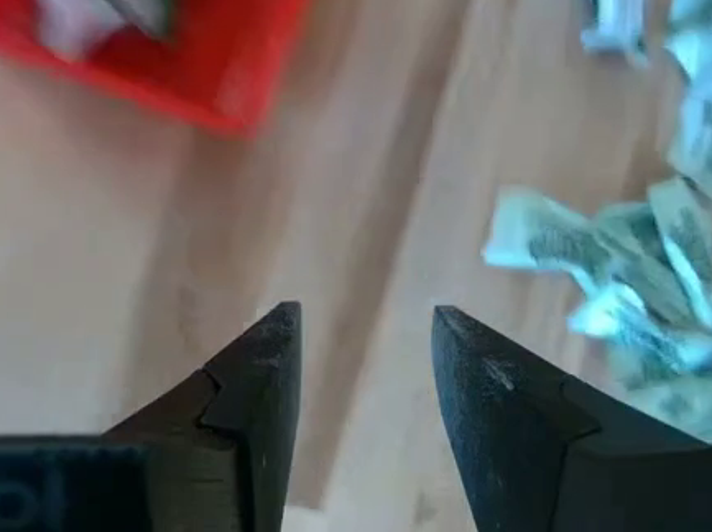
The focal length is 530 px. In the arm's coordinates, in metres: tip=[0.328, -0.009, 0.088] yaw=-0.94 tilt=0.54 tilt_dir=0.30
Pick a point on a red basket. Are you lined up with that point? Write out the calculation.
Red basket: at (199, 74)
Spot straight below the gripper: (308, 331)
Gap right in the picture ~ -0.041 m
Gap up in the picture ~ 0.091 m
Picture right, in the arm's axes = (cos(yaw), sin(yaw)) = (cos(-0.94), sin(-0.94)) = (0.590, -0.808)
Picture up, in the arm's axes = (-sin(yaw), cos(yaw)) = (0.808, 0.590)
Move = gap right * picture right + gap up * picture up = -0.041 * (0.590, -0.808) + 0.091 * (0.808, 0.590) = (0.049, 0.087) m
Goal = tip + move = (0.328, -0.009) + (0.049, 0.087) = (0.377, 0.078) m
Distance to move = sqrt(0.049**2 + 0.087**2) = 0.100 m
Lined up (within 0.02 m)? 0.100 >= 0.02, so no
